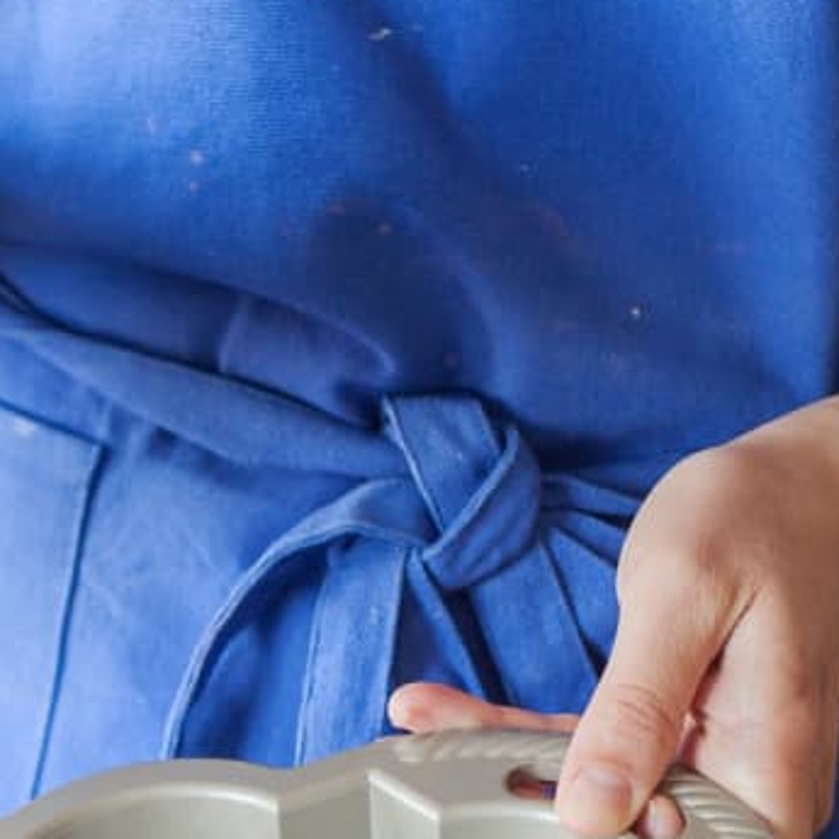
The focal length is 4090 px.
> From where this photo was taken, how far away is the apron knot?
987 mm
